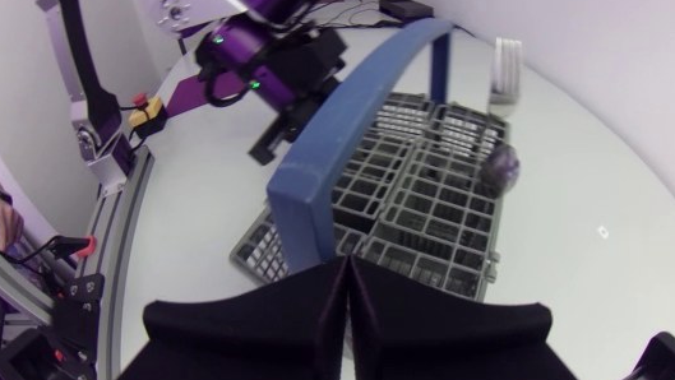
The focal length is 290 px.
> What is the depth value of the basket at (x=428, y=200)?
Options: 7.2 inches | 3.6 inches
7.2 inches
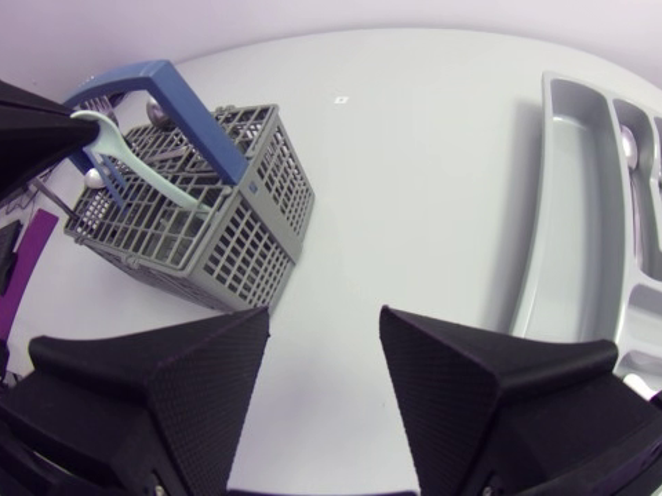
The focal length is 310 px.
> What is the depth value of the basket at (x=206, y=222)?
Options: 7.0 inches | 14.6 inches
7.0 inches
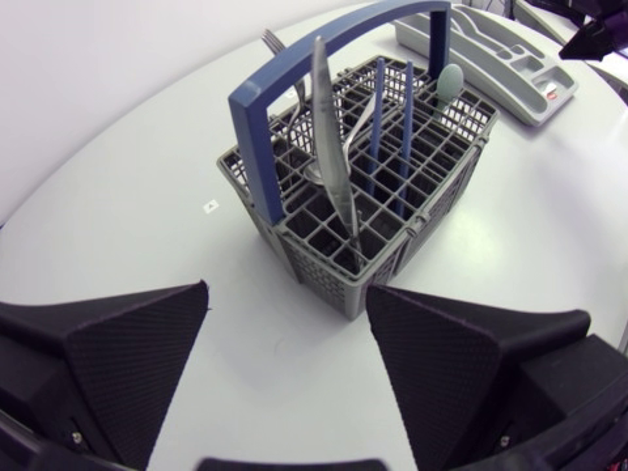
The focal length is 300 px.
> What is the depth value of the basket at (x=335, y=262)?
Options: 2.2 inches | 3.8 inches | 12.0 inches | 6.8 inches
6.8 inches
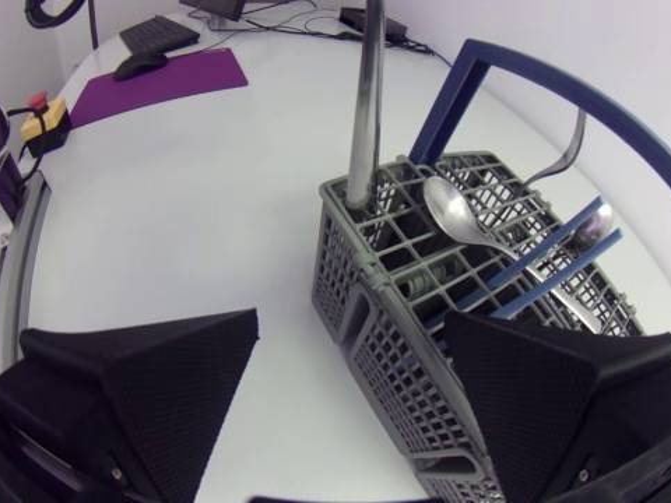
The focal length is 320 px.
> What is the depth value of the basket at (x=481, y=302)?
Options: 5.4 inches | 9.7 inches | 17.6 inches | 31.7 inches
5.4 inches
